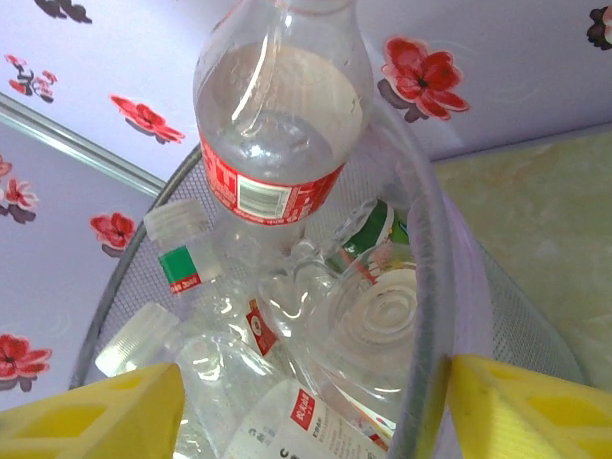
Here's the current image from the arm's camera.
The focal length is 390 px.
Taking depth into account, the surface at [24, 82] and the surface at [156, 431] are 70.3 centimetres apart.
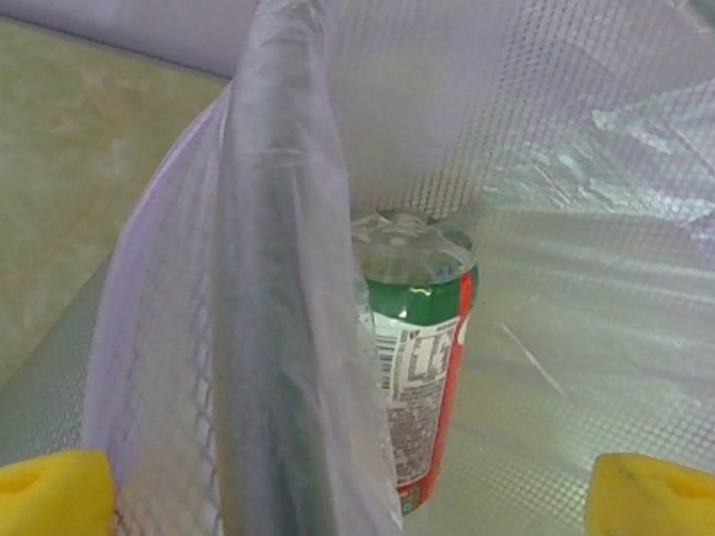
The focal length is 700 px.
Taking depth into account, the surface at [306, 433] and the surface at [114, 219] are 31.5 centimetres apart.
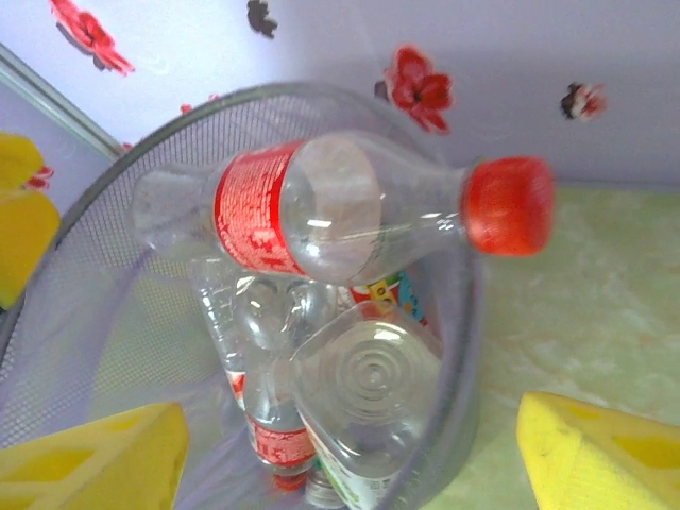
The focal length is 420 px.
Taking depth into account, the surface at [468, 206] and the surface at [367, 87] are 36.2 centimetres apart.
